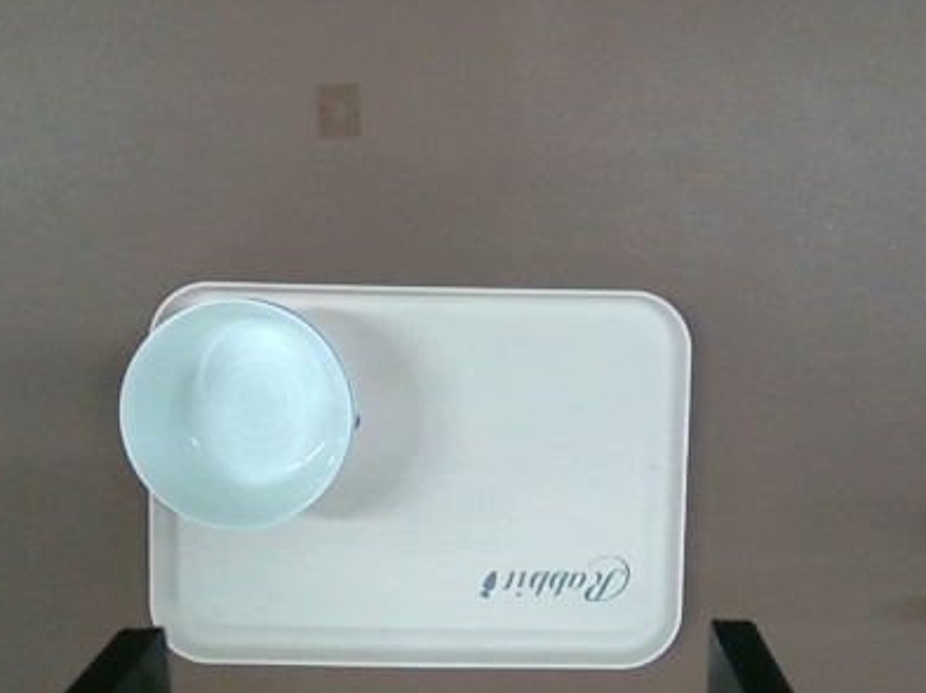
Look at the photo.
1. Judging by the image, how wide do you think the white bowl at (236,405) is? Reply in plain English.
11.8cm wide.
